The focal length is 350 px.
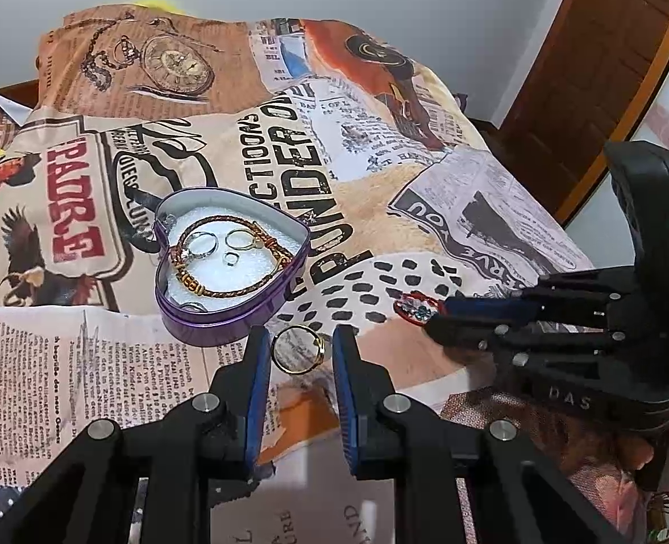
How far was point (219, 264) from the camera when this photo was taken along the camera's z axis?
0.660 ft

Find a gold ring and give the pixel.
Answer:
(317, 345)

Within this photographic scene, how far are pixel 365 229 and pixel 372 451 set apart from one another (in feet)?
0.628

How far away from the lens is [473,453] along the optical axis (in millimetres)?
68

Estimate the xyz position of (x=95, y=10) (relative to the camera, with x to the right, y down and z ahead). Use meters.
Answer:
(-0.427, -0.473, 0.386)

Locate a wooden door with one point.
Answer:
(615, 25)

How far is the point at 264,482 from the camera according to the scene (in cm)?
13.4

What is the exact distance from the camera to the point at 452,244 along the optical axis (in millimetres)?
261

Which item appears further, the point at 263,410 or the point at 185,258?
the point at 185,258

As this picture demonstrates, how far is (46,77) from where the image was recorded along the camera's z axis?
0.312 meters

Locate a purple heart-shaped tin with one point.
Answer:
(223,329)

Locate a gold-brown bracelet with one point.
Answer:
(246, 225)

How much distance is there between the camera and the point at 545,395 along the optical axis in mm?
115

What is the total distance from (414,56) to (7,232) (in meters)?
1.814

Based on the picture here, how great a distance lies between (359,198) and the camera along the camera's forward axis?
286mm

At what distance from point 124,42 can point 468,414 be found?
1.948ft

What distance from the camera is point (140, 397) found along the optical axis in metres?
0.151

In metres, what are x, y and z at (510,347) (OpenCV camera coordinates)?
(0.083, 0.036, 0.148)

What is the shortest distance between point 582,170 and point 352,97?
1.685 meters

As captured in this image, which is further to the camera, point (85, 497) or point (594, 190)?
point (594, 190)

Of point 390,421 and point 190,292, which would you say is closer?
point 390,421
